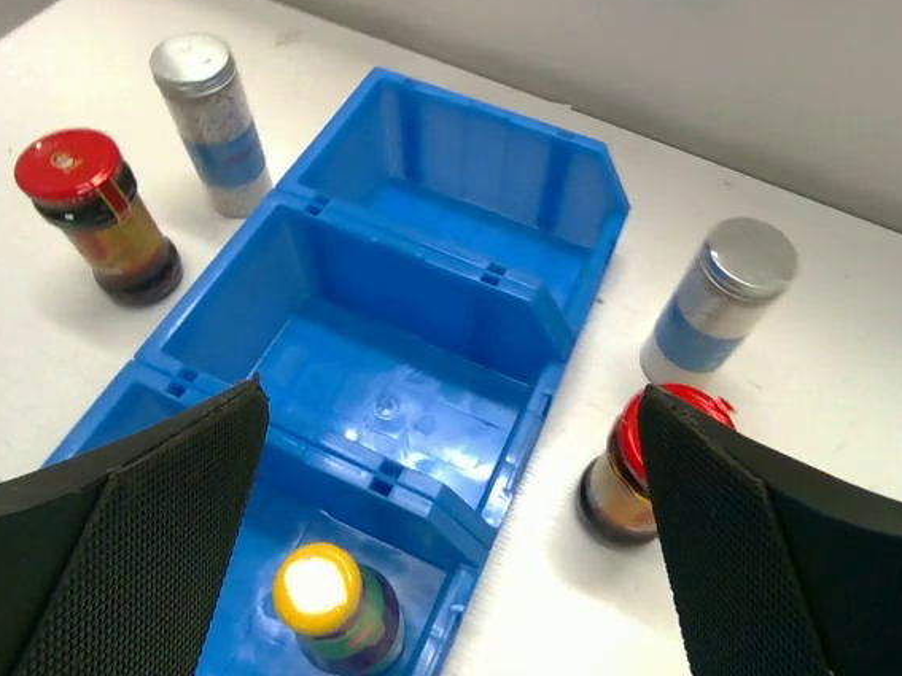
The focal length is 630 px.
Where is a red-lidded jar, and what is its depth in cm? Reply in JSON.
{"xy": [73, 175], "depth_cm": 40.8}
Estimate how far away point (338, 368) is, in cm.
49.2
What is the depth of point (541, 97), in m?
0.700
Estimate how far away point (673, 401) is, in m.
0.130
